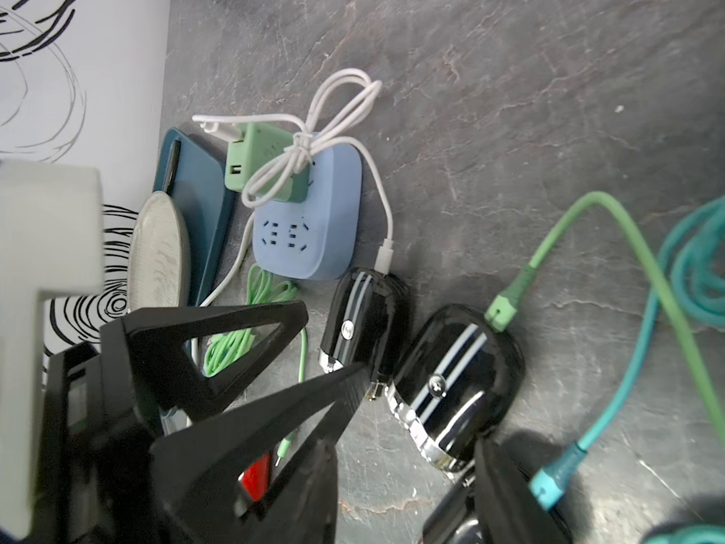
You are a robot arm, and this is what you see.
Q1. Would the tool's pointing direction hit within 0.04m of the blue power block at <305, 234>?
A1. No

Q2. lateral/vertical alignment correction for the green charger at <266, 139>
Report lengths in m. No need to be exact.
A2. Left 0.09m / up 0.05m

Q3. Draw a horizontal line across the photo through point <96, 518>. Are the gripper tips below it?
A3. No

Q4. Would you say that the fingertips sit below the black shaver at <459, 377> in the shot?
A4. Yes

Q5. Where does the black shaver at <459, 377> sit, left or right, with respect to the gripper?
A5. Right

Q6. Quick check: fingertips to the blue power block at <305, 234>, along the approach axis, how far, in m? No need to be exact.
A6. 0.16m

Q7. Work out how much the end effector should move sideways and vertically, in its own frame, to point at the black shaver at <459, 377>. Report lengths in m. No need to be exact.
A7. Right 0.02m / down 0.03m

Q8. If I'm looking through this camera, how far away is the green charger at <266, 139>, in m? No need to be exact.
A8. 0.22m

